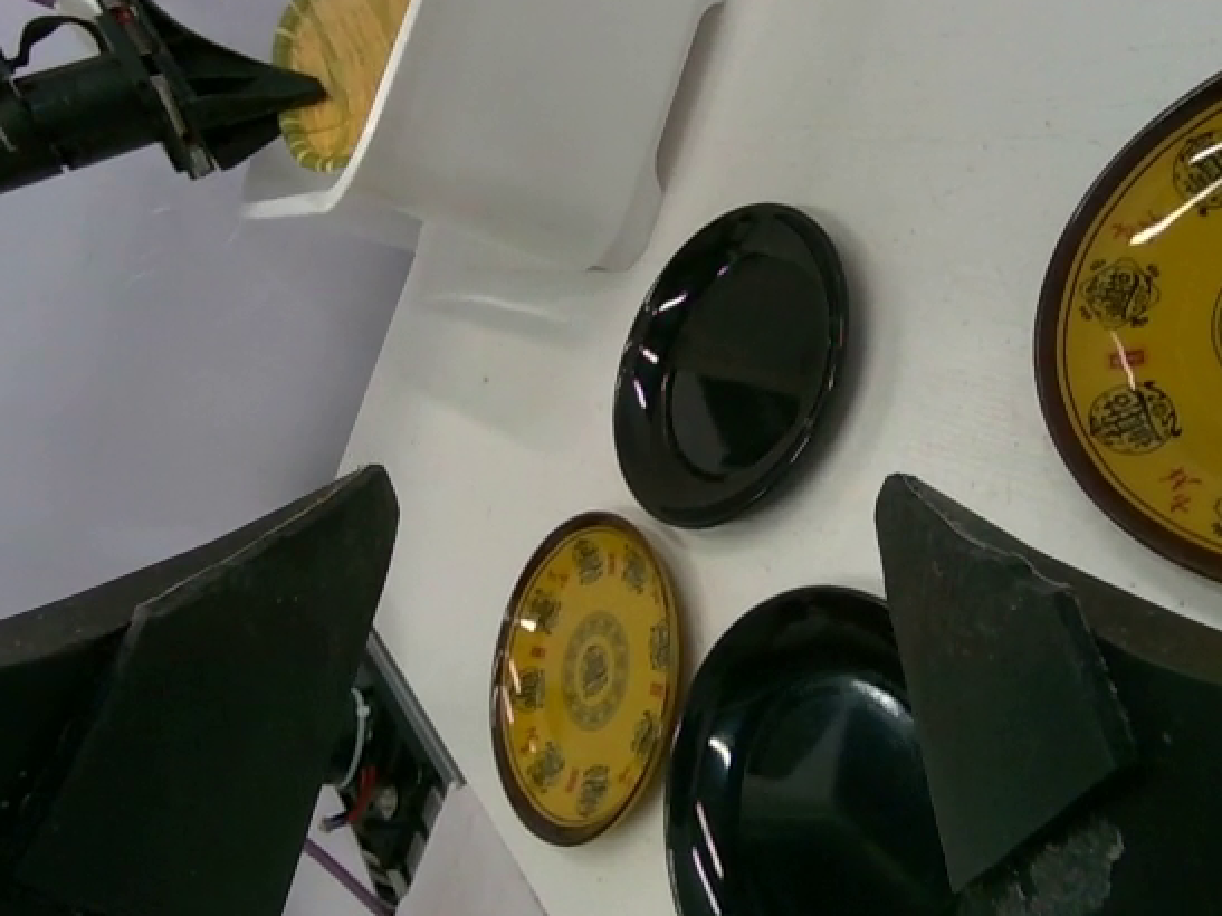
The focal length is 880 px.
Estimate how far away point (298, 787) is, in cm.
11.2
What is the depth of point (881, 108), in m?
0.380
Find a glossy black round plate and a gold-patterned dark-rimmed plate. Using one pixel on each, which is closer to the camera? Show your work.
Glossy black round plate: pixel (731, 358), depth ≈ 40.3 cm
Gold-patterned dark-rimmed plate: pixel (1214, 302), depth ≈ 24.4 cm
Compare the depths: 24.4 < 40.3
Closer: gold-patterned dark-rimmed plate
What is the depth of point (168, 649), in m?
0.083
